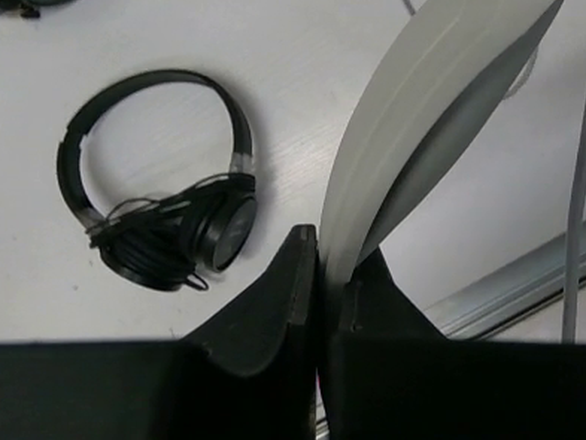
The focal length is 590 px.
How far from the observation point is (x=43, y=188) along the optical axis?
526 mm

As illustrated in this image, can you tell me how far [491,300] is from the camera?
456mm

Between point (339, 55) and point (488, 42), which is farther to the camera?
point (339, 55)

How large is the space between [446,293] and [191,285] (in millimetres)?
203

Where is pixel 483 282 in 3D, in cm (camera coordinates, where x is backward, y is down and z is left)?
(-45.6, 5.0, -15.2)

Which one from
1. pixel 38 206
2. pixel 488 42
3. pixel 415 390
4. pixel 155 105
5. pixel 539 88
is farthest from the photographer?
pixel 38 206

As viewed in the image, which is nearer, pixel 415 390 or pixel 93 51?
pixel 415 390

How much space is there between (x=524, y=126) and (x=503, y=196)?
5.7 cm

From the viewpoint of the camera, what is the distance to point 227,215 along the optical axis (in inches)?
17.06

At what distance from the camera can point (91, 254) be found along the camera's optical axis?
1.720ft

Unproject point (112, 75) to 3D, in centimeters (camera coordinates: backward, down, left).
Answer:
(-50.0, -12.1, 14.9)

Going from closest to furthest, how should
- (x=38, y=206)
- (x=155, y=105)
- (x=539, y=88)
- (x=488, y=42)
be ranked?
(x=488, y=42) → (x=539, y=88) → (x=155, y=105) → (x=38, y=206)

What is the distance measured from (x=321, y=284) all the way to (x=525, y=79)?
0.376 m

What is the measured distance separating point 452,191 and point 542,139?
8.0 cm

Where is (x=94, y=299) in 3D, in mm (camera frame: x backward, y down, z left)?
(-529, 67, 168)

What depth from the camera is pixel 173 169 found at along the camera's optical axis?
1.636 feet

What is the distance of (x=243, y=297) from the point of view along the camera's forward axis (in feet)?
0.335

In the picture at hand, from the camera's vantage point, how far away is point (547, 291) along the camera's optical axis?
17.44 inches

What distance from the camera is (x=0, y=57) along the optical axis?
520 millimetres

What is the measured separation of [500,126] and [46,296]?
0.409 m

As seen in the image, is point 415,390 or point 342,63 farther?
point 342,63

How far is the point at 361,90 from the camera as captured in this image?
0.457 meters

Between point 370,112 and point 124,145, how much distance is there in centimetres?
42.9
